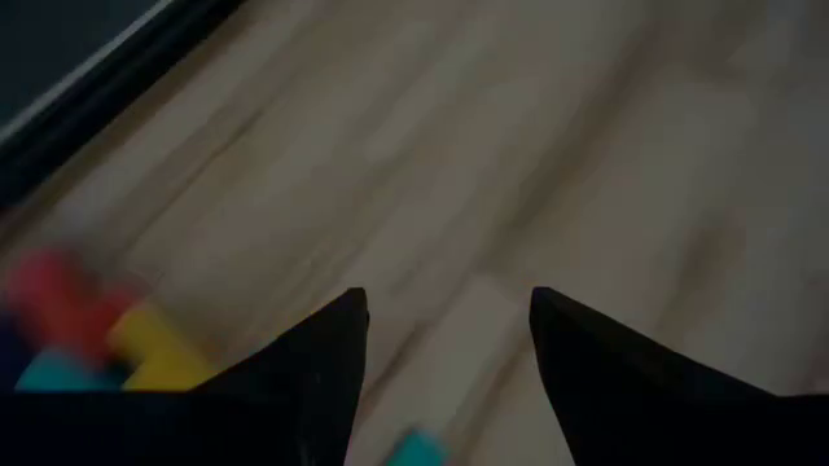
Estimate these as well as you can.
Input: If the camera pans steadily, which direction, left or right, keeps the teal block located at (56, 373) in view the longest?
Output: left
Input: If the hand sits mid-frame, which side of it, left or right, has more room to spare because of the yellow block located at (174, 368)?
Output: right
